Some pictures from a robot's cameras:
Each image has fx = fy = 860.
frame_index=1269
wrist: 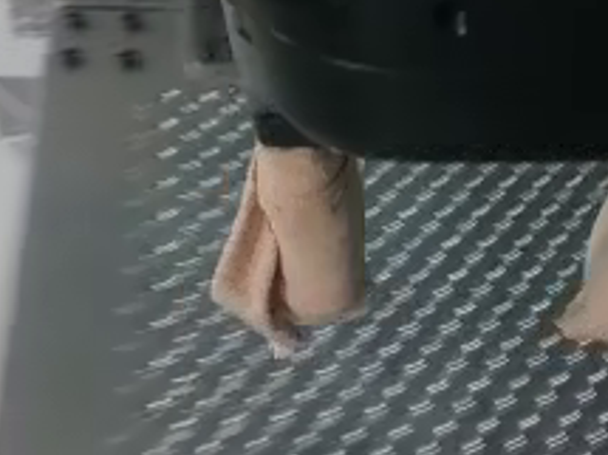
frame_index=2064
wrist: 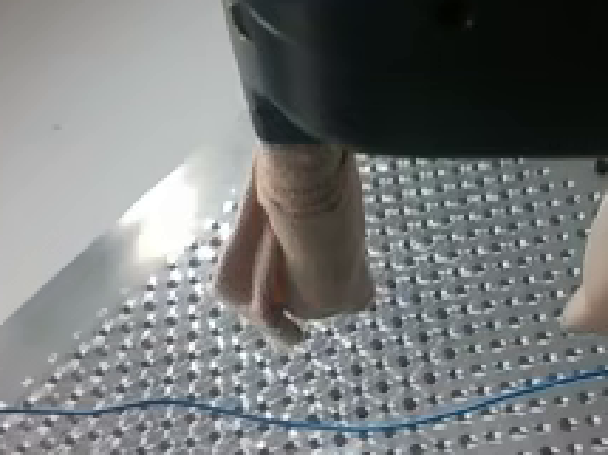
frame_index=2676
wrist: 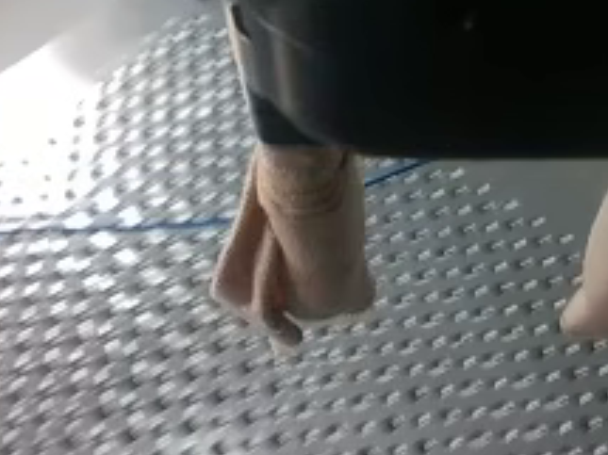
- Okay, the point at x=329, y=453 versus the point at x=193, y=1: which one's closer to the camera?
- The point at x=329, y=453.
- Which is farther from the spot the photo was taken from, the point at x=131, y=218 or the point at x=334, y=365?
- The point at x=131, y=218.
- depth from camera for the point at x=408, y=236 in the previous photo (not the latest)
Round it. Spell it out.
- Fifty-six centimetres.
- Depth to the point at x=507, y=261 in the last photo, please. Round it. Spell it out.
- Forty-eight centimetres.
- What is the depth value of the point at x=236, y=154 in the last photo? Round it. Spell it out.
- Fifty-four centimetres.
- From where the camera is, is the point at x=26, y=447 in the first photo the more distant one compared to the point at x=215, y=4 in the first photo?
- No.
